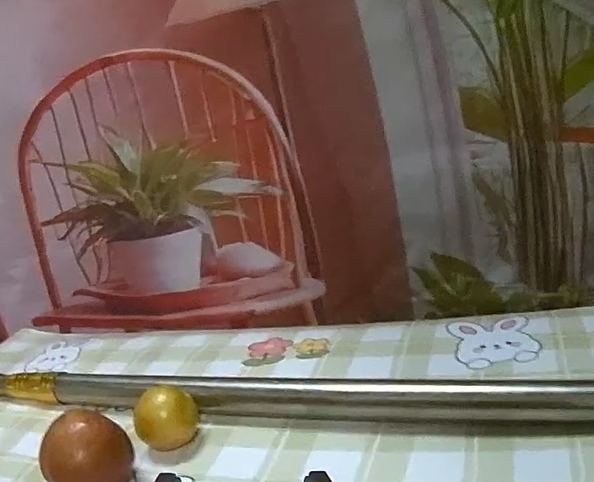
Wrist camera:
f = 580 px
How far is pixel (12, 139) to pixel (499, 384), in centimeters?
71.9 centimeters
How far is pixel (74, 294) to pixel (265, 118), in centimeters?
39.7 centimeters
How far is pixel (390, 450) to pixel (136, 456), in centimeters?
18.4 centimeters
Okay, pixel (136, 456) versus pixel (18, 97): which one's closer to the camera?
pixel (136, 456)
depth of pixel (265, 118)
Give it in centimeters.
68.9 centimeters
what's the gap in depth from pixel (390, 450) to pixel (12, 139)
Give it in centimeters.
41.3 centimeters
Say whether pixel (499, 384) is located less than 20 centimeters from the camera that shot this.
no
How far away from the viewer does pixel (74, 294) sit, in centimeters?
82.8 centimeters
